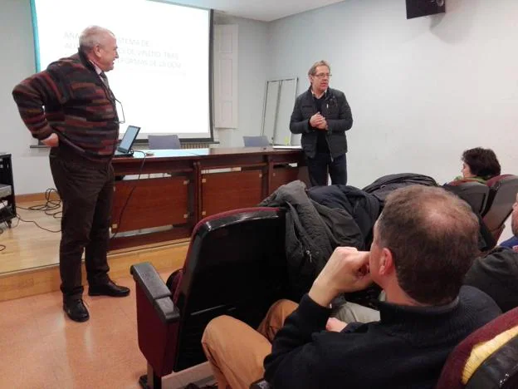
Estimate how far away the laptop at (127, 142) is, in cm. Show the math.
Endpoints: (132, 125), (123, 155)
Actual size ≈ 22.9 cm
Size in the image = √((132 − 123)² + (155 − 125)²) = 31 px
Focal length ≈ 400 px
Depth = focal length × actual size / size in the image = 400 × 22.9 / 31 = 295.5 cm
